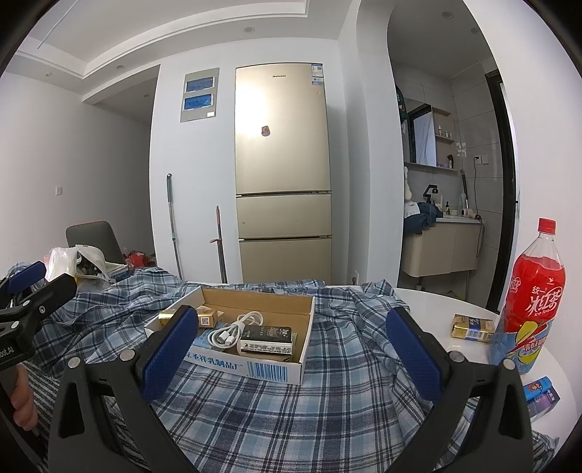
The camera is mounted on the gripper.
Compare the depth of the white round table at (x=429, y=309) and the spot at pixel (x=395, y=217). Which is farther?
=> the spot at pixel (x=395, y=217)
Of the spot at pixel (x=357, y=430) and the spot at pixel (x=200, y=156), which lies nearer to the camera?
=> the spot at pixel (x=357, y=430)
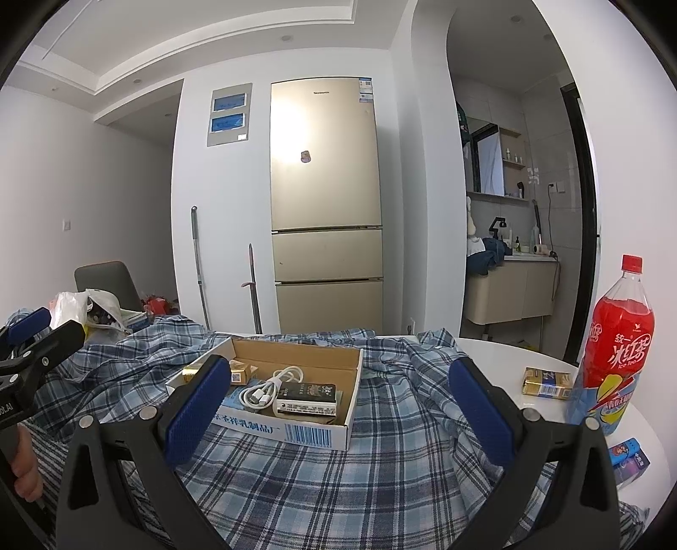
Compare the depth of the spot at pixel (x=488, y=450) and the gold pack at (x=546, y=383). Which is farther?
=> the gold pack at (x=546, y=383)
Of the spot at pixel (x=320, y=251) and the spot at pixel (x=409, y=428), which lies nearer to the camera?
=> the spot at pixel (x=409, y=428)
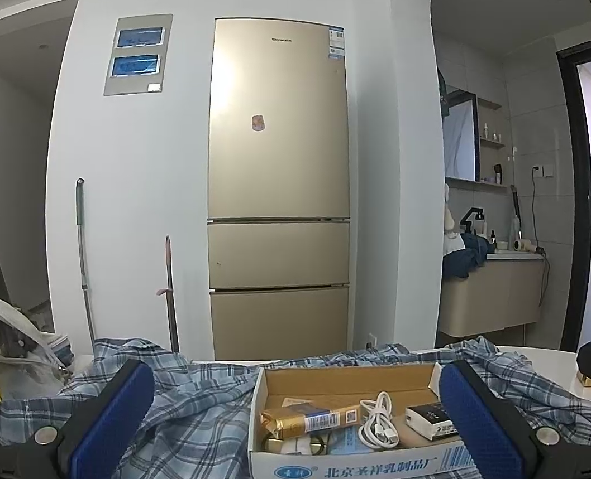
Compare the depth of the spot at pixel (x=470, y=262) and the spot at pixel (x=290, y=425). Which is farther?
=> the spot at pixel (x=470, y=262)
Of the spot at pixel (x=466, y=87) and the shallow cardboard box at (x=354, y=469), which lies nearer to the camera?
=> the shallow cardboard box at (x=354, y=469)
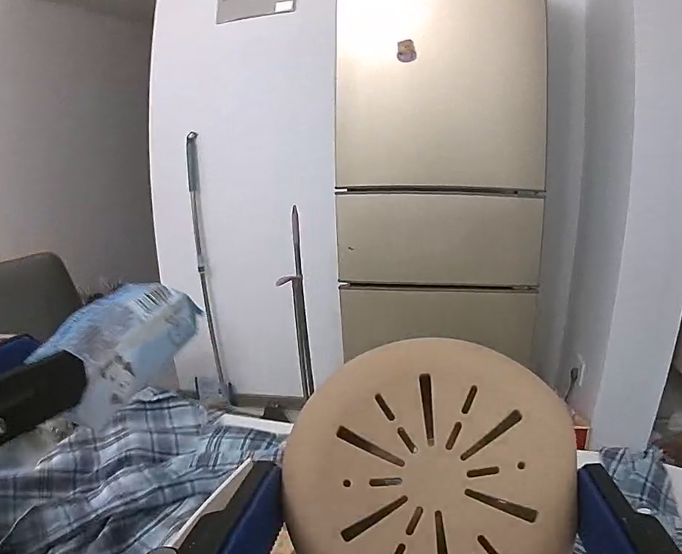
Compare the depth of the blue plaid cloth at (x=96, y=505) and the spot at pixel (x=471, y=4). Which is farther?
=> the spot at pixel (x=471, y=4)
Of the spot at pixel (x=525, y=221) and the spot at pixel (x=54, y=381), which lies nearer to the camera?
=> the spot at pixel (x=54, y=381)
